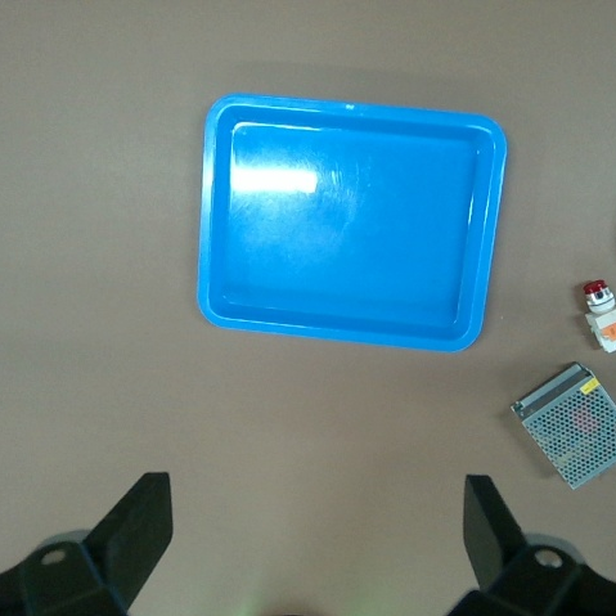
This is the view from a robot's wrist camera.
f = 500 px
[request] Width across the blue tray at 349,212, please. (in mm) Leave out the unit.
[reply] 329
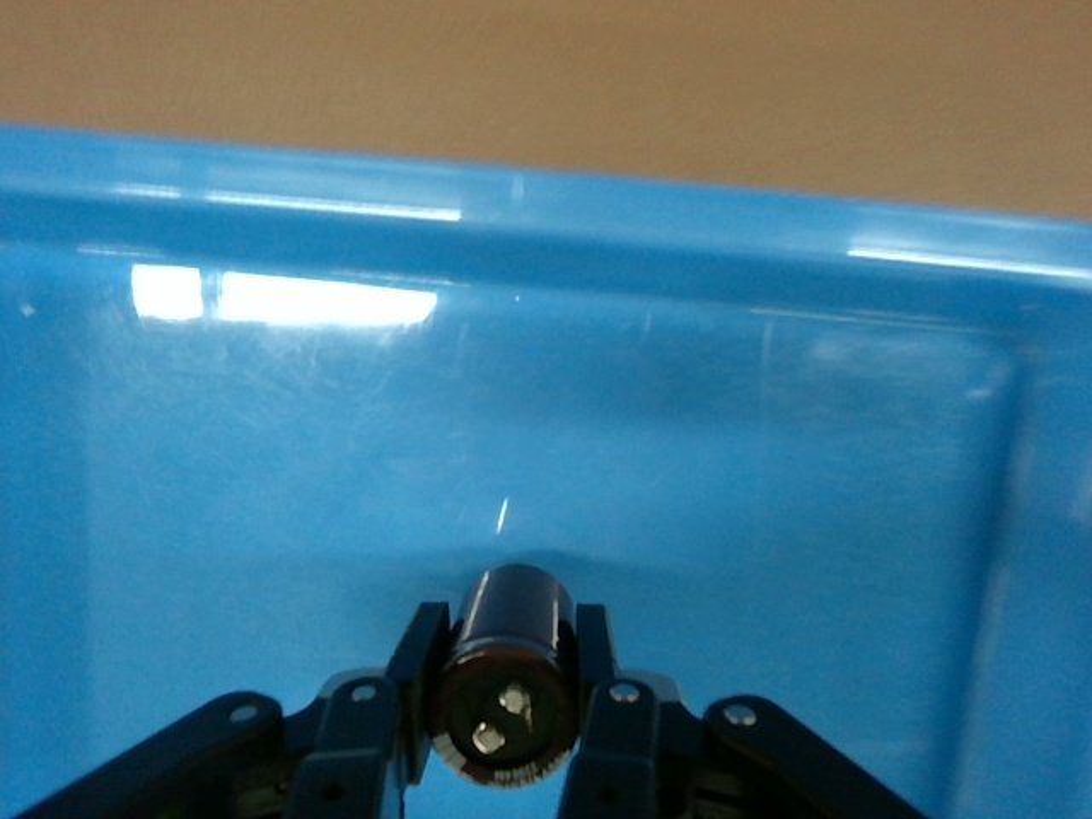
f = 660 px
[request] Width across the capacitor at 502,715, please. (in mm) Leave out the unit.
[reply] 26
